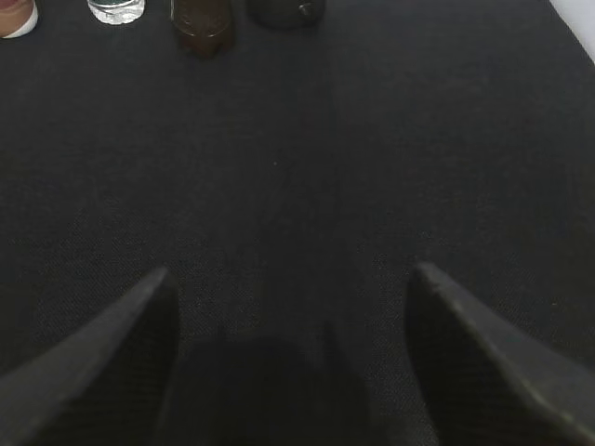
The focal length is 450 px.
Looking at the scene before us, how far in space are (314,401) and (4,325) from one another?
17.0 centimetres

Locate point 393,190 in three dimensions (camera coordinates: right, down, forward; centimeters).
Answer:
(6.4, -1.1, 30.8)

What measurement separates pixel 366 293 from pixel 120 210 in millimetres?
162

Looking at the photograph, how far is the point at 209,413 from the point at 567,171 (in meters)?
0.28

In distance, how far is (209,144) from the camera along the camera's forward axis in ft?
1.07

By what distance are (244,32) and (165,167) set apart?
6.31 inches

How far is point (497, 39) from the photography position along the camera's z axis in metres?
0.40

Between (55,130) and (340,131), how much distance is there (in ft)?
0.67

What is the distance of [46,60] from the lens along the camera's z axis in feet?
1.22

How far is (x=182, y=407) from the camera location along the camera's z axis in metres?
0.23

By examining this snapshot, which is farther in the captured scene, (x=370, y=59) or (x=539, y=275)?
(x=370, y=59)

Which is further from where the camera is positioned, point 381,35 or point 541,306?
point 381,35

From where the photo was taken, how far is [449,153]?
1.074 feet

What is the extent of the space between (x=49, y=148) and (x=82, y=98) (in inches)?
2.00

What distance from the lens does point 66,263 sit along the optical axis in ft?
0.88

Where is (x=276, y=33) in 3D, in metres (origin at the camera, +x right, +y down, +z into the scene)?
(-0.020, -0.151, 0.402)

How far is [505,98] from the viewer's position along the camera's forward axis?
0.36 meters

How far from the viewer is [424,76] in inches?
14.72

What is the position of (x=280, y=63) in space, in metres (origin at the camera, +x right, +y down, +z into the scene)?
(-0.016, -0.118, 0.379)

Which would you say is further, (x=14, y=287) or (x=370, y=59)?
(x=370, y=59)

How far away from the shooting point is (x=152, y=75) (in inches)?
14.39
